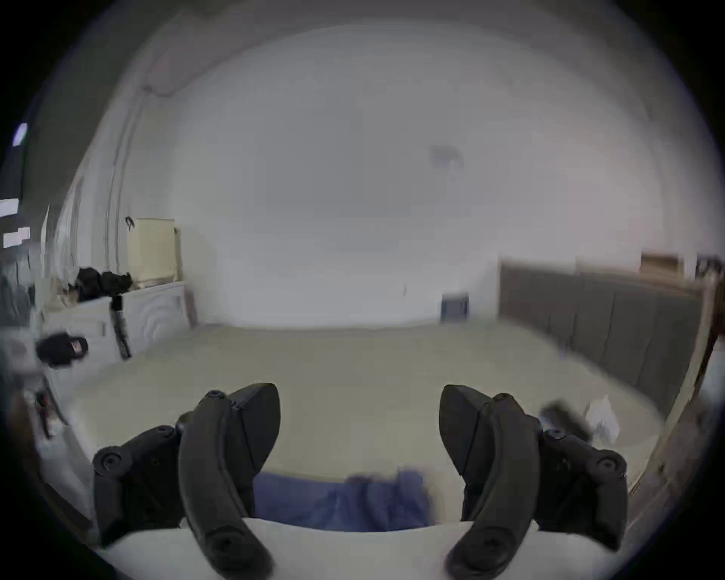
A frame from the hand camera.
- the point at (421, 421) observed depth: 49 centimetres.
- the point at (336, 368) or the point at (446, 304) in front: The point at (336, 368).
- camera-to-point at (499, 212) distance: 117 centimetres.
